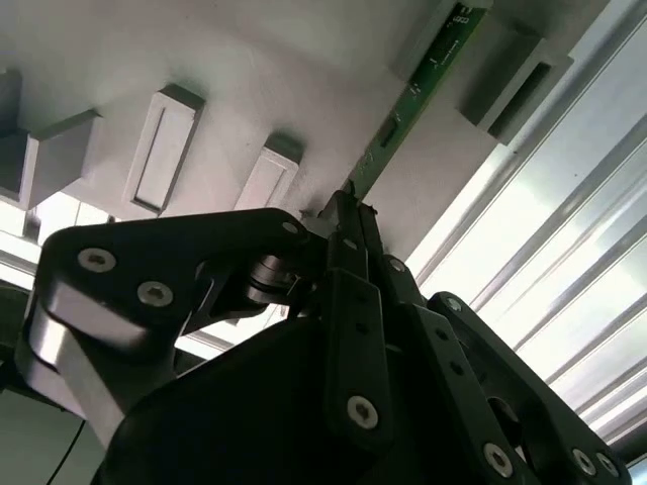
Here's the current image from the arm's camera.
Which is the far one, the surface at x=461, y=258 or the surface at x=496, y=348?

The surface at x=461, y=258.

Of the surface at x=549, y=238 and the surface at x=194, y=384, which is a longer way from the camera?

The surface at x=549, y=238.

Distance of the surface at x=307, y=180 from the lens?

18.7 cm.

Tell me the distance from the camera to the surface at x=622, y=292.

22.0 cm.

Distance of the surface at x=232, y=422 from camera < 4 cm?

No.

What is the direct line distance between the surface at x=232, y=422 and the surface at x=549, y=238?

19.8 cm.

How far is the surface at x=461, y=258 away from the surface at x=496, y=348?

11.1 cm.

